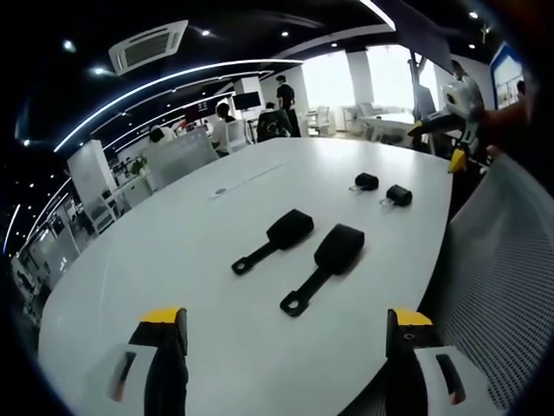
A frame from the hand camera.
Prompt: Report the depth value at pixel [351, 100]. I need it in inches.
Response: 136.6 inches

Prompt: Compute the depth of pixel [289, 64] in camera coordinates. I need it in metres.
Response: 3.896 metres

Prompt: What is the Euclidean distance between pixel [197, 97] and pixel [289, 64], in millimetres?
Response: 3220 millimetres

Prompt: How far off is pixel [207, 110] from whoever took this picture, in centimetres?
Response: 422.5 centimetres

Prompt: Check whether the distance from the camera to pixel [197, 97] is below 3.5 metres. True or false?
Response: false

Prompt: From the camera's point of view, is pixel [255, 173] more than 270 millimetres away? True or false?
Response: true

